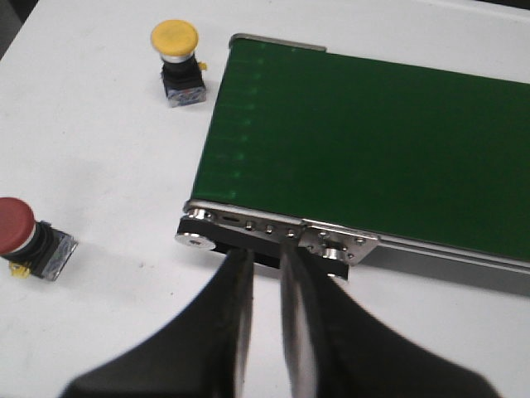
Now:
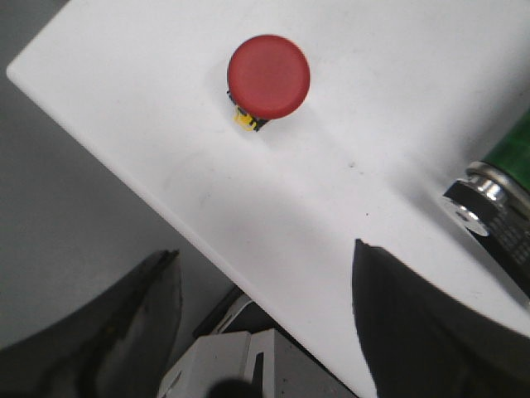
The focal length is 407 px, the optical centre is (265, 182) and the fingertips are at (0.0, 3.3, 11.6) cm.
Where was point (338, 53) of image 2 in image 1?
[94, 199]
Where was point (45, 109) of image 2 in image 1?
out of view
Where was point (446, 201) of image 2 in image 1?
[178, 236]
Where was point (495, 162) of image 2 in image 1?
[195, 196]
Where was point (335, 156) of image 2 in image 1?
[125, 266]
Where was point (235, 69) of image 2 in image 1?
out of view
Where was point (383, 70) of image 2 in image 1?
[132, 193]
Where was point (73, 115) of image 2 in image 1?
out of view
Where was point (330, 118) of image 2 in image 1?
[109, 242]
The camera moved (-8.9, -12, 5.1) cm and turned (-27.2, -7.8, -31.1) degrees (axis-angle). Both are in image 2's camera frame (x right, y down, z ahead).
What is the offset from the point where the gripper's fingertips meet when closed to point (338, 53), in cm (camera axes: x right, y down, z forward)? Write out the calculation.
Match in image 1: (94, 199)
Lens distortion: small
With the camera's turn undone = (94, 199) rotated by (27.2, 7.8, 31.1) degrees = (207, -83)
Disparity in y = -83 - 53 = -136 px
Pixels from centre = -83 - 182 = -265 px
Depth = (focal length × move down - pixels from centre × move ahead) / disparity = (407 × (-12) - (-265) × 5.1) / (-136) = (-4884 - (-1351.5)) / (-136) = -3532.5 / (-136) = 26.0 cm
Right of the camera = (x - centre x) × depth / focal length = (338 - 265) × 26.0 / 407 = 4.7 cm
Down from the camera = (y - centre y) × depth / focal length = (53 - 182) × 26.0 / 407 = -8.2 cm
Offset = (right, down, depth) - fingertips = (4.7, -8.2, 26.0) - (0.0, 3.3, 11.6) = (4.7, -11.5, 14.4) cm
Between the fingers? no
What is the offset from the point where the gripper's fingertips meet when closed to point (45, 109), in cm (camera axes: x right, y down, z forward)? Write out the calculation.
Match in image 1: out of view, so can't triangulate
Estimated depth ≈ 26.0 cm
Right of the camera ≈ -13.8 cm
Down from the camera ≈ -4.6 cm
Offset = (right, down, depth) - fingertips = (-13.8, -4.6, 26.0) - (0.0, 3.3, 11.6) = (-13.8, -7.9, 14.4) cm
Between the fingers? no
